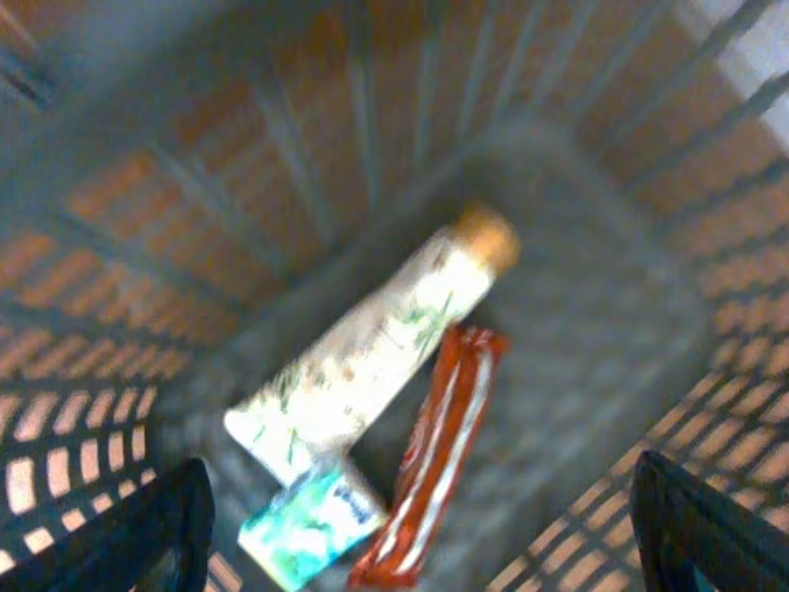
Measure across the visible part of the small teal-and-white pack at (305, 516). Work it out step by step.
Physical size ≈ 5.3 cm
Endpoints: (283, 489), (339, 557)
Apparent size = sqrt((339 - 283)^2 + (557 - 489)^2) = 88 px
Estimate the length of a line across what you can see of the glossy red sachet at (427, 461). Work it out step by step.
Physical size ≈ 3.7 cm
Endpoints: (406, 453), (460, 474)
Apparent size = sqrt((460 - 406)^2 + (474 - 453)^2) = 58 px
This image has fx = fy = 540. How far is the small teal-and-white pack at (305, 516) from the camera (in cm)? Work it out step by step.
Distance = focal length * physical size / apparent size = 540 * 5.3 / 88 = 32.5 cm
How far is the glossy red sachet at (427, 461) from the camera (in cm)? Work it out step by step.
Distance = focal length * physical size / apparent size = 540 * 3.7 / 58 = 34.4 cm
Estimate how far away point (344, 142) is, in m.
0.244
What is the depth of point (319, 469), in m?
0.327
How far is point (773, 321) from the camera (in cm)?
33.3
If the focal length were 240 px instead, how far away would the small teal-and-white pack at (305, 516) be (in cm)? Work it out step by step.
Distance = focal length * physical size / apparent size = 240 * 5.3 / 88 = 14.5 cm
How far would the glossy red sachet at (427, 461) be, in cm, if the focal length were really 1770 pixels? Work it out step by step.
Distance = focal length * physical size / apparent size = 1770 * 3.7 / 58 = 112.9 cm
